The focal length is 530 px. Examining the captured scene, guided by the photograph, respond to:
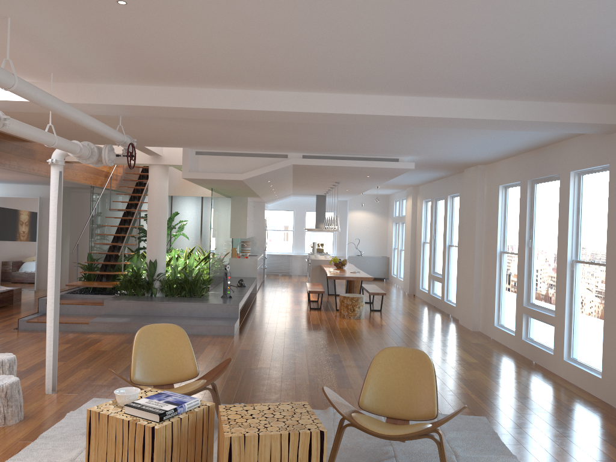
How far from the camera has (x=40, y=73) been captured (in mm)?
4368

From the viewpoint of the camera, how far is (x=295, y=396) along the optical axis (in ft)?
16.6

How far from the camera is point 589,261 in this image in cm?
568

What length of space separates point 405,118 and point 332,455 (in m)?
2.91

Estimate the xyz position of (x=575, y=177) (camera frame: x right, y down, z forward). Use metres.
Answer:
(3.01, -0.61, 6.00)

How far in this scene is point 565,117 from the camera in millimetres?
4770

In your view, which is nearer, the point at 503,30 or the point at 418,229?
the point at 503,30

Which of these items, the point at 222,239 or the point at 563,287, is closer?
the point at 563,287

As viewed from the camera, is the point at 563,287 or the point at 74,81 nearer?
the point at 74,81

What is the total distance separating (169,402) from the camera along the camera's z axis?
311 cm

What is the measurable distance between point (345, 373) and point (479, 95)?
3.23 m

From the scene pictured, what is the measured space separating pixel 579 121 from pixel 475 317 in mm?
4604

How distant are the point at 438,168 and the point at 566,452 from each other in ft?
19.5

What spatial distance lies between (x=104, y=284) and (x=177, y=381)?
5.18 meters

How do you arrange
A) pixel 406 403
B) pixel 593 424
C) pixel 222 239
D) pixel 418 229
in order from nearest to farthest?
pixel 406 403
pixel 593 424
pixel 222 239
pixel 418 229

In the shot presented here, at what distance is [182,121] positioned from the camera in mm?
5769

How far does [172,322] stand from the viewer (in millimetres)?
7829

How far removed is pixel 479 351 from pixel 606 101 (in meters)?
3.78

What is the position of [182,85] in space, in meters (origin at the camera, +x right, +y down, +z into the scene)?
(-1.08, -1.25, 4.58)

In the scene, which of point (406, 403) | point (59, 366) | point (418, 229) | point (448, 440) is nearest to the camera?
point (406, 403)

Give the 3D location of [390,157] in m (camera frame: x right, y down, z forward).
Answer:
(1.23, -1.11, 8.01)

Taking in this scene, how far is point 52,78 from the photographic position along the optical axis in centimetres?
435

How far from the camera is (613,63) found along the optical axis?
3641 mm
